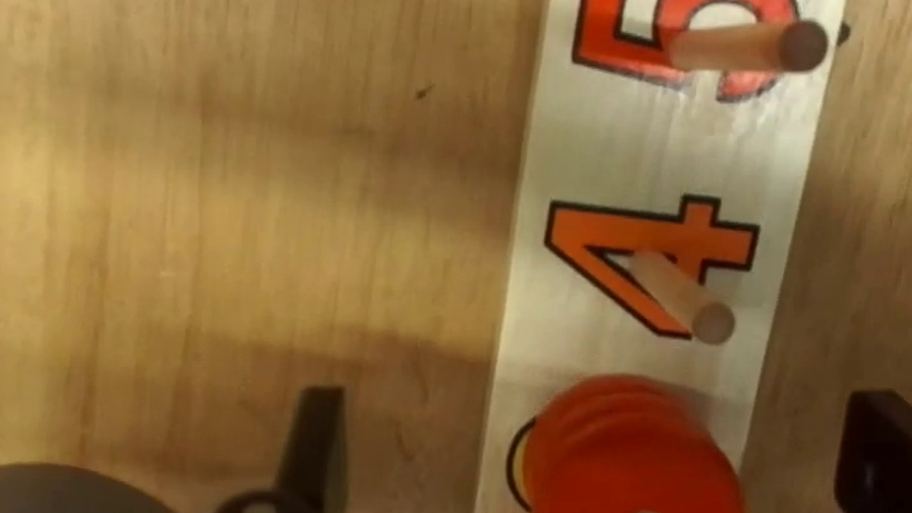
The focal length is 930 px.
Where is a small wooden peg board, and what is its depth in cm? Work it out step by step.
Pixel: (667, 153)
Opposite edges: (514, 232), (782, 280)
Size in pixels = √((782 − 514)² + (280 − 232)²) = 272 px
Physical size ≈ 5.7 cm
Distance from the camera = focal length × physical size / size in pixels = 930 × 5.7 / 272 = 19.5 cm
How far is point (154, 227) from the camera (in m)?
0.193
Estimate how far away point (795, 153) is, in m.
0.188
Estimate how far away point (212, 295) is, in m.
0.197
